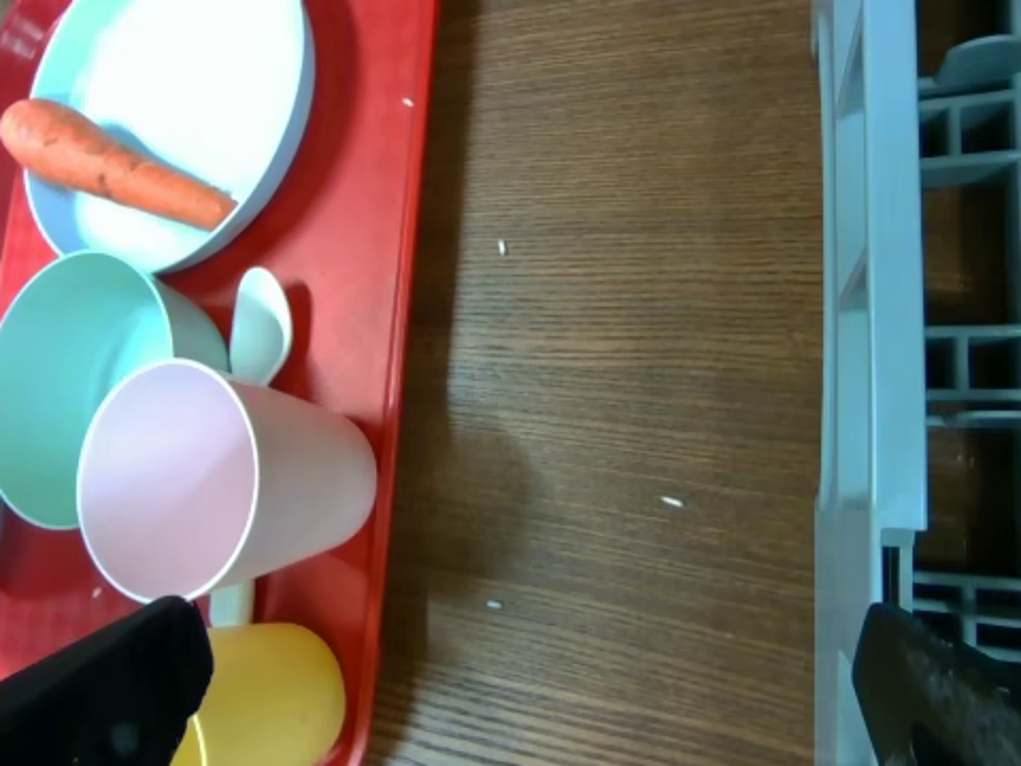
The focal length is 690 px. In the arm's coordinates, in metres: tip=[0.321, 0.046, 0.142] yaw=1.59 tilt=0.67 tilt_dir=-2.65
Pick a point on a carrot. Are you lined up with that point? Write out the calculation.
Carrot: pixel (56, 141)
Where the gripper would land, going straight down: (677, 548)
Error right in the image ~ -0.283 m
Error up in the image ~ 0.183 m
Image right, in the arm's axes = (cos(yaw), sin(yaw)) = (cos(1.59), sin(1.59)) = (-0.019, 1.000)
Image up, in the arm's axes = (-sin(yaw), cos(yaw)) = (-1.000, -0.019)
Move = error right * image right + error up * image up = -0.283 * (-0.019, 1.000) + 0.183 * (-1.000, -0.019) = (-0.178, -0.286) m
Target = tip + move = (0.321, 0.046) + (-0.178, -0.286) = (0.143, -0.240) m
Distance to move = sqrt((-0.178)**2 + (-0.286)**2) = 0.337 m
Lined up (within 0.02 m)? 0.337 >= 0.02, so no
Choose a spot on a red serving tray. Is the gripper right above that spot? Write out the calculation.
Red serving tray: pixel (330, 235)
Where the gripper would land, going straight down: (677, 548)
Error right in the image ~ -0.148 m
Error up in the image ~ 0.131 m
Image right, in the arm's axes = (cos(yaw), sin(yaw)) = (cos(1.59), sin(1.59)) = (-0.019, 1.000)
Image up, in the arm's axes = (-sin(yaw), cos(yaw)) = (-1.000, -0.019)
Move = error right * image right + error up * image up = -0.148 * (-0.019, 1.000) + 0.131 * (-1.000, -0.019) = (-0.128, -0.150) m
Target = tip + move = (0.321, 0.046) + (-0.128, -0.150) = (0.193, -0.104) m
Distance to move = sqrt((-0.128)**2 + (-0.150)**2) = 0.197 m
Lined up (within 0.02 m)? 0.197 >= 0.02, so no
